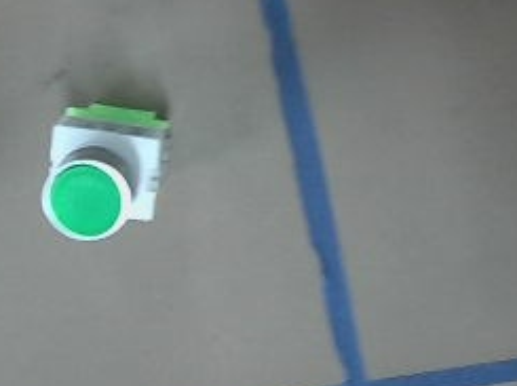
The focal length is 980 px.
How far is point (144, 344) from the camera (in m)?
0.383
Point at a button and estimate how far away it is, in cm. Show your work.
Pixel: (100, 182)
Opposite edges: (43, 201), (129, 201)
Apparent size = 129 - 43 = 86 px
True size ≈ 2.7 cm
Depth = focal length · true size / apparent size = 980 · 2.7 / 86 = 30.8 cm
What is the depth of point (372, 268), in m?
0.373
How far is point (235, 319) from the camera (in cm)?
38.0
